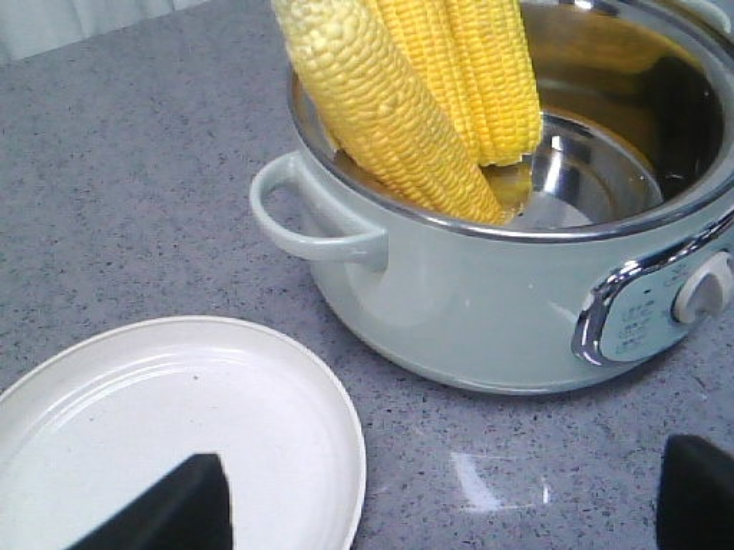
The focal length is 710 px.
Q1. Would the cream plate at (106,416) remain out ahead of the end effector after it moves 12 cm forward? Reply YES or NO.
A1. YES.

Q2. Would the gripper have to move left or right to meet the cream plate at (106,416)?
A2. Relative to my fingers, the cream plate at (106,416) is on my left.

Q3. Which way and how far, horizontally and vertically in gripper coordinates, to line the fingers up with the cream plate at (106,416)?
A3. The in-plane displacement from the gripper axis to the cream plate at (106,416) amounts to 17.3 cm to the left and 11.7 cm down.

